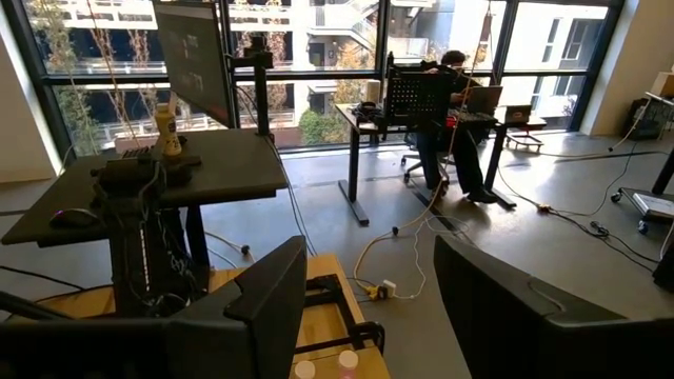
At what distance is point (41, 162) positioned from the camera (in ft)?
10.064

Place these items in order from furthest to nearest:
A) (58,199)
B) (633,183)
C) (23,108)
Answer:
1. (633,183)
2. (23,108)
3. (58,199)

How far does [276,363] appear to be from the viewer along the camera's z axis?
7.3 centimetres

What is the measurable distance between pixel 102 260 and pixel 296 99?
2372mm

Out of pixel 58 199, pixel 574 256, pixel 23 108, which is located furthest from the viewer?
pixel 23 108

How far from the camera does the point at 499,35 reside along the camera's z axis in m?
4.027

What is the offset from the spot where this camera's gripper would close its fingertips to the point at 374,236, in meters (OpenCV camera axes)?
(0.220, 0.332, 2.482)

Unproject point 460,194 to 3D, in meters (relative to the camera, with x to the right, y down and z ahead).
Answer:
(1.105, 0.040, 3.233)

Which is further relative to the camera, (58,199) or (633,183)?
(633,183)

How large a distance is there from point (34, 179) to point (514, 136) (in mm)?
5335

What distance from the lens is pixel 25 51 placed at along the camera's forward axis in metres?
2.827

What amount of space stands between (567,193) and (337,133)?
8.080 ft

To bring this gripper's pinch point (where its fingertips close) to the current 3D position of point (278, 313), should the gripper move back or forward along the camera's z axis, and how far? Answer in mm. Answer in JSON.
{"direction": "back", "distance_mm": 37}

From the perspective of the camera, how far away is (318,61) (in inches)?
142.78

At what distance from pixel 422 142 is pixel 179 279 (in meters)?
2.633

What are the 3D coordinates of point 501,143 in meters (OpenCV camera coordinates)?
(1.396, -0.409, 3.013)

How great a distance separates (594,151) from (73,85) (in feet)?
19.239

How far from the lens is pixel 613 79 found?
14.470 ft

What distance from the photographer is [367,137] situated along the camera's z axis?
4187 millimetres

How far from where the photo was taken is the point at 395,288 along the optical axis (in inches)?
82.90

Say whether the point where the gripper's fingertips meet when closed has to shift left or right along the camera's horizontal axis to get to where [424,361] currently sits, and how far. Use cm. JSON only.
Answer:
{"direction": "right", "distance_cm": 38.7}

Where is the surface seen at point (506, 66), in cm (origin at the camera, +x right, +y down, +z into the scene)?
(204.1, -155.1, 427.8)

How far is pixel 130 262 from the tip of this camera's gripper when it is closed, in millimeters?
476

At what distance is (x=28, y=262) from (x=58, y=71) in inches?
73.12

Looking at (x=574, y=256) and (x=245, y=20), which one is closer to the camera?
(x=574, y=256)

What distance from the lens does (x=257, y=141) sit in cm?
141.9
